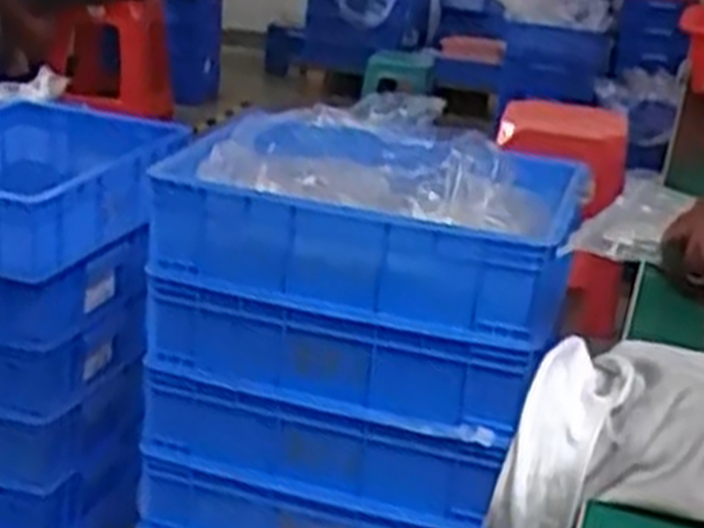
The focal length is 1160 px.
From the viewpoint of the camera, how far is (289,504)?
1.141 meters

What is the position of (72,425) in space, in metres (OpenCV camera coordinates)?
(-0.331, 0.191, 1.367)

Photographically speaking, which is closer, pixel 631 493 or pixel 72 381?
pixel 631 493

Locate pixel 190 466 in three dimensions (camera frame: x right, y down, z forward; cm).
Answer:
(-16.1, 20.1, 115.5)

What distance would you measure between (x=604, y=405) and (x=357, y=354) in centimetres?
49.3

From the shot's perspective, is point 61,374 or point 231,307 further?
point 61,374

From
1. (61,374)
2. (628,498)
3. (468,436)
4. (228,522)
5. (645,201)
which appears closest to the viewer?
(628,498)

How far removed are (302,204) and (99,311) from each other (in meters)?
0.485

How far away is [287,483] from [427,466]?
0.471 feet

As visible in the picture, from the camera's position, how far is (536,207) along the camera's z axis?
109.5 centimetres

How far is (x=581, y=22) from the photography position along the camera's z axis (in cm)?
265.0

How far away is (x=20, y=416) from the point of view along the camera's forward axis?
52.94 inches

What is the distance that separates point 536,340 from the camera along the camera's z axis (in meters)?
1.007

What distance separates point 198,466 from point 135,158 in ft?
1.492

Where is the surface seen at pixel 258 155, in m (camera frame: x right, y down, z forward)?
(-0.095, -0.111, 1.181)

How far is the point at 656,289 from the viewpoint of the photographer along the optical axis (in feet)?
2.798

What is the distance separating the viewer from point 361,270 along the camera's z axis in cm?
102.8

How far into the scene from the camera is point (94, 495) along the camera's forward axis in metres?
1.495

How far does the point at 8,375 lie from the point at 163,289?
13.87 inches

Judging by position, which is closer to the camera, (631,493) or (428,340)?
(631,493)

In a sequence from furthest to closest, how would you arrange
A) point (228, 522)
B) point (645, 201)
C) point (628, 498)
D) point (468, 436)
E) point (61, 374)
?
point (61, 374) > point (228, 522) > point (468, 436) > point (645, 201) > point (628, 498)

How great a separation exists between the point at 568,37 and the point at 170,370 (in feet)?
6.025

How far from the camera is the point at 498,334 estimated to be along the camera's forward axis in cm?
101.3
